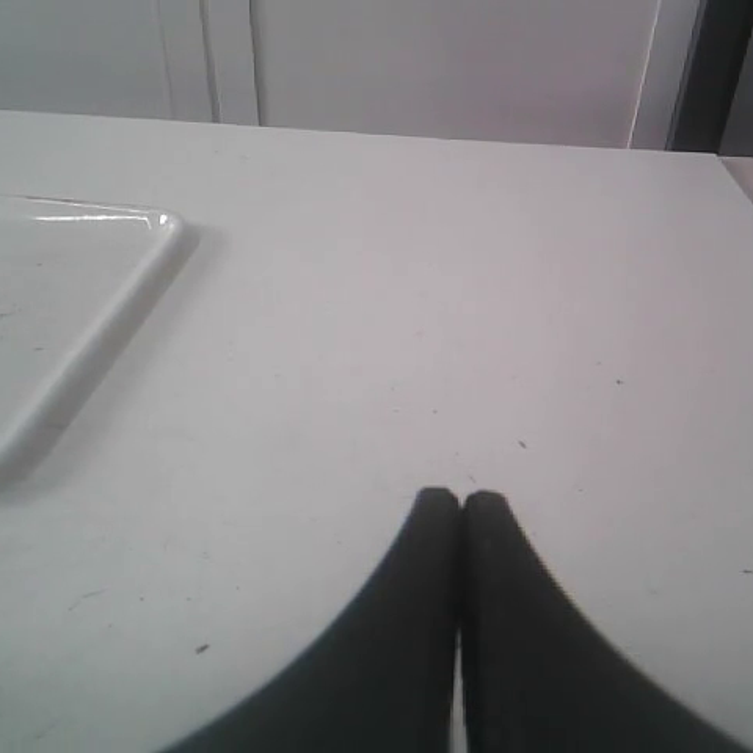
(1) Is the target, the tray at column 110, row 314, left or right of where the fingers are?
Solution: left
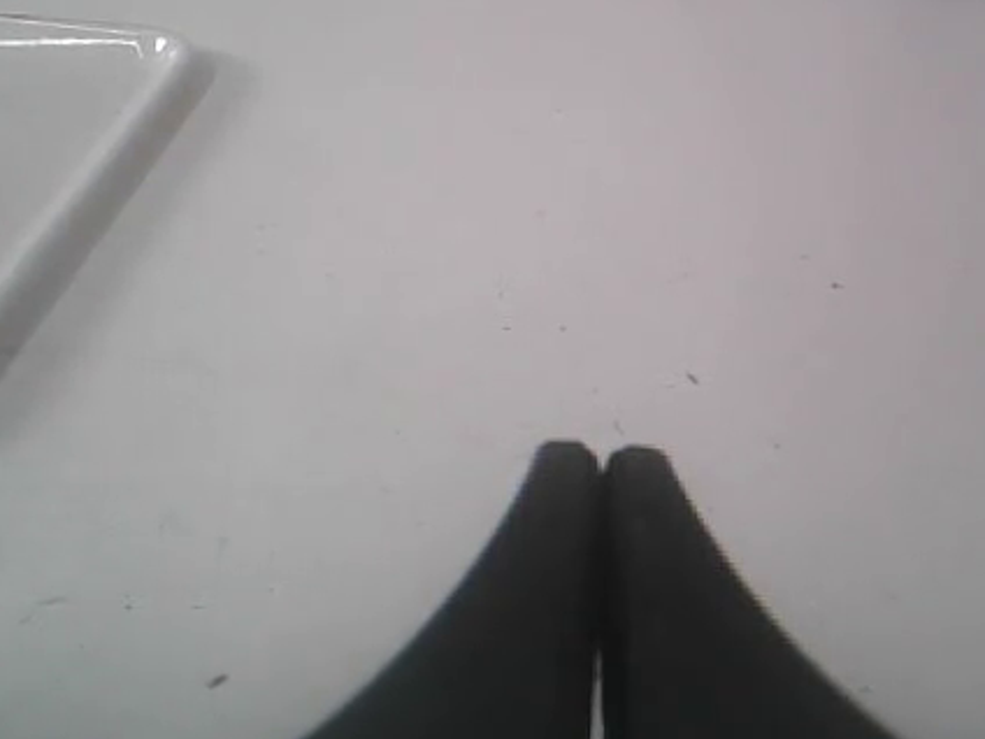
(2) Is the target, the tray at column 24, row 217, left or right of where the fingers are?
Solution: left
